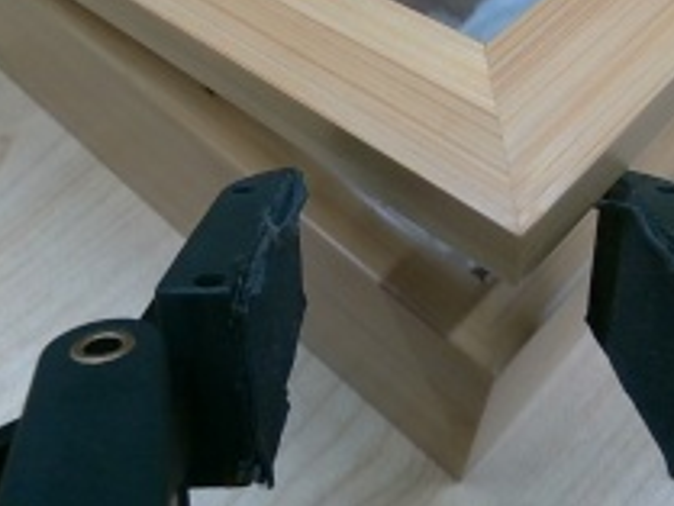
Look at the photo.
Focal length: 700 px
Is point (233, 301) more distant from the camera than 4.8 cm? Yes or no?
yes

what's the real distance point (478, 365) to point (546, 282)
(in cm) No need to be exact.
approximately 2 cm

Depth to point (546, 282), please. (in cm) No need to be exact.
approximately 10 cm

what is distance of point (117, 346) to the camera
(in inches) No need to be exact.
approximately 3 in

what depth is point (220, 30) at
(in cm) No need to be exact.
approximately 10 cm

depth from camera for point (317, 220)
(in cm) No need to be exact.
approximately 11 cm

